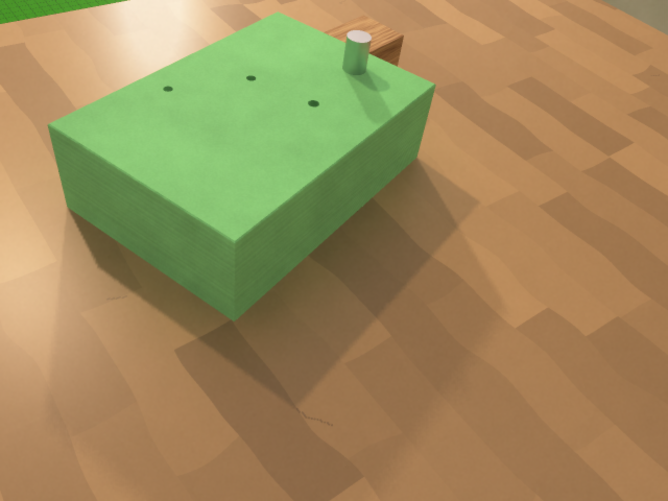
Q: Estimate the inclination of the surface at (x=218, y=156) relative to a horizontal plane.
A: 0 deg
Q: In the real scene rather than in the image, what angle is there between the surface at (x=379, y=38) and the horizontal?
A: 0 deg
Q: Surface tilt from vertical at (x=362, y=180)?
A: 0 deg
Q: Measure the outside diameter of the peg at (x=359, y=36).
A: 1.1 cm
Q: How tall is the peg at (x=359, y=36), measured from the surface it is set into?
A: 1.6 cm
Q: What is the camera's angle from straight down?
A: 45 deg
